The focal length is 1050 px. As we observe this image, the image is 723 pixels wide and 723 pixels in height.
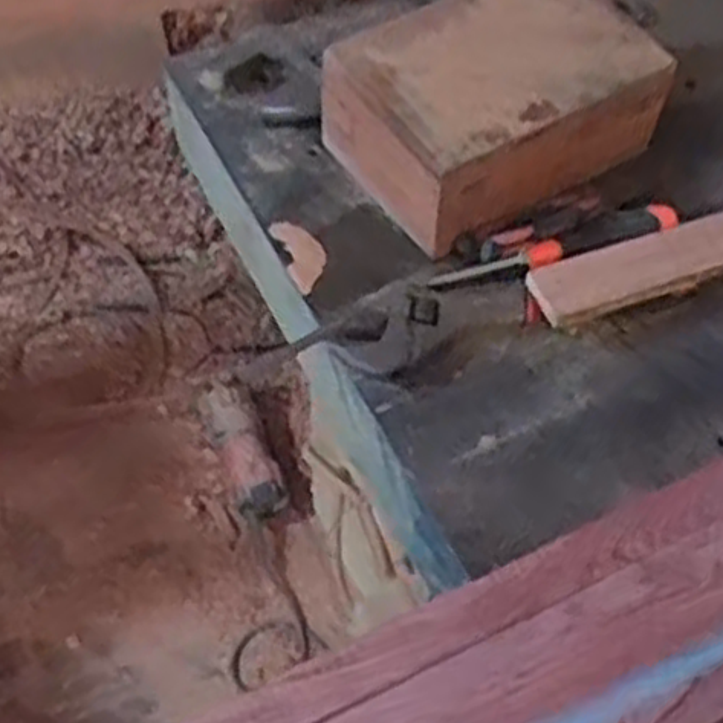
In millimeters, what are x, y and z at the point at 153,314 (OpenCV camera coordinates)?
(-315, -71, 1622)

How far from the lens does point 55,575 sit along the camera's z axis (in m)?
1.413

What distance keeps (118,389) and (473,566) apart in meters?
1.032

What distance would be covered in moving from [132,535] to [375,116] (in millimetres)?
906

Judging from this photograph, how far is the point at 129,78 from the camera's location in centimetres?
165.4

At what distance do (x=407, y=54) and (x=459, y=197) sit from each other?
0.333 feet

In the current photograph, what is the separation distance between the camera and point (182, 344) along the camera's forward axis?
5.229 feet

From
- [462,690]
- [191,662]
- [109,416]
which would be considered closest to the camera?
[462,690]

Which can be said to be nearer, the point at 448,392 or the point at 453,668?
the point at 453,668

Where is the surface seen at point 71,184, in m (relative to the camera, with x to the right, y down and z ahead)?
(-0.455, -0.276, 1.694)

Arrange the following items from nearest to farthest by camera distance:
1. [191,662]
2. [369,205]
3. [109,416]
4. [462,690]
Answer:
[462,690] → [369,205] → [191,662] → [109,416]

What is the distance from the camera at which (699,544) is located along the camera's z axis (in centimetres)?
53.2

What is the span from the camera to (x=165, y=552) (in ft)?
4.766

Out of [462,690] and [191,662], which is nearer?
[462,690]

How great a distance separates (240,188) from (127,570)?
0.802m

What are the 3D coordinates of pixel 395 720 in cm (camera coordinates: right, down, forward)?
(1.6, 16.7, 47.8)

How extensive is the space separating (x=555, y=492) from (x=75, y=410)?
3.396 ft

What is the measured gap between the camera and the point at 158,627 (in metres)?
1.393

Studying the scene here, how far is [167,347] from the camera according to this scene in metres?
1.594

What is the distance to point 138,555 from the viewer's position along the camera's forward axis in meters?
1.448

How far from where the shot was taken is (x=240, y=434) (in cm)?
147.7

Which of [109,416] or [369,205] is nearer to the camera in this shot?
[369,205]

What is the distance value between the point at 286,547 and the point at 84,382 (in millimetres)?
400
